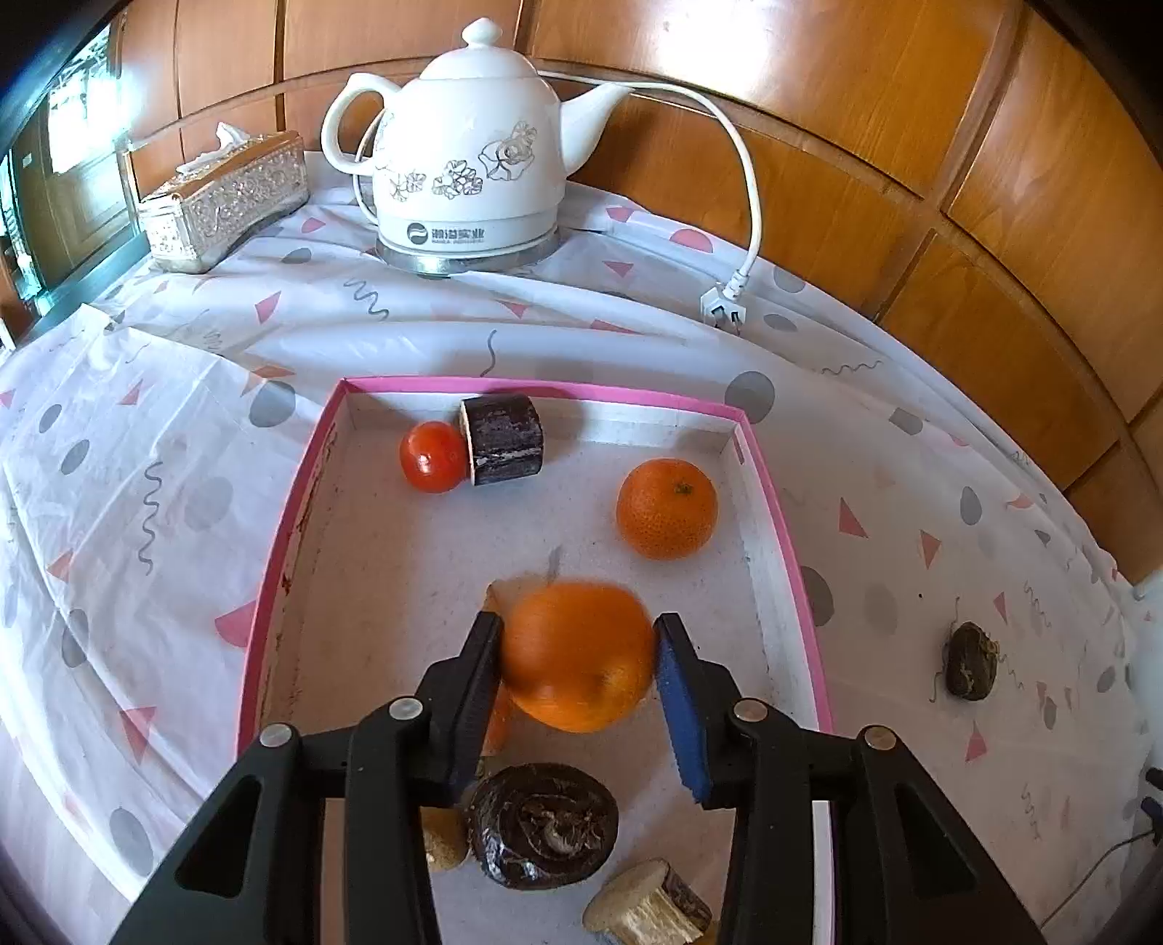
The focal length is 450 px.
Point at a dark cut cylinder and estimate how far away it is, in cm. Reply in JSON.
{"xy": [504, 438], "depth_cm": 16.4}
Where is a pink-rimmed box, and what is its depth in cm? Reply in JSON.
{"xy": [782, 539], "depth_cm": 16.6}
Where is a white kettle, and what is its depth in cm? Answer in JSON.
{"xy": [469, 146], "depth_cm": 20.8}
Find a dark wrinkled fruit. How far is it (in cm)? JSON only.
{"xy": [544, 826], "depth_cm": 10.1}
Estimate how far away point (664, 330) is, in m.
0.239
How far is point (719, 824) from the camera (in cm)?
12.6
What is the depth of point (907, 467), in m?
0.254
